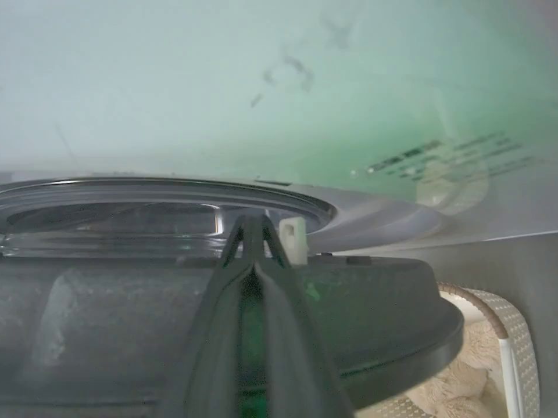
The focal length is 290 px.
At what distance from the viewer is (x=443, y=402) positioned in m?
0.40

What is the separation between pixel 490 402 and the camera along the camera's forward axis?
0.40 metres

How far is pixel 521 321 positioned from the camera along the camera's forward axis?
37.9 cm

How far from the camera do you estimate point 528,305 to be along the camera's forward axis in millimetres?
427

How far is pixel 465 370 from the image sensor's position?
413mm

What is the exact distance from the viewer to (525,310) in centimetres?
42.7

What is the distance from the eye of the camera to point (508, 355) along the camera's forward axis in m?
0.31

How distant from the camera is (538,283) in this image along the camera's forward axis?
0.42m

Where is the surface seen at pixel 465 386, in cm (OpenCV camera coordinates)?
(25.5, 24.4, 40.9)

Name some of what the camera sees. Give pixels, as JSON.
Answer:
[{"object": "washing machine door", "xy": [49, 324]}]

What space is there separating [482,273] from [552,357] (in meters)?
0.14

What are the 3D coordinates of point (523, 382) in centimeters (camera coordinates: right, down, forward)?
(26.4, 18.8, 32.4)
